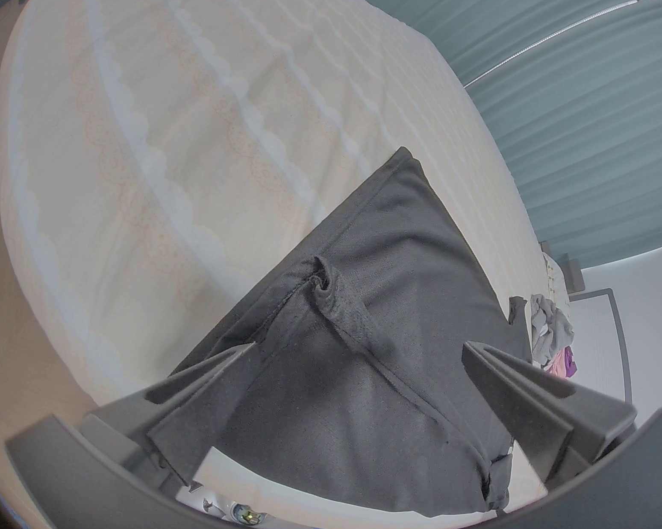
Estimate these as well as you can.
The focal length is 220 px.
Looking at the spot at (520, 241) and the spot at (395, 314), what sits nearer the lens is the spot at (395, 314).
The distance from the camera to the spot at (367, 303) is 16.3cm.
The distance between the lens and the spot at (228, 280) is 11.8cm.
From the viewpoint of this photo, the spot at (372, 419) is 14.2cm away.
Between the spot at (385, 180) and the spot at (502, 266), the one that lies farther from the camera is the spot at (502, 266).
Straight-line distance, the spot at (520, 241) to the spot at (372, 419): 79.2cm.
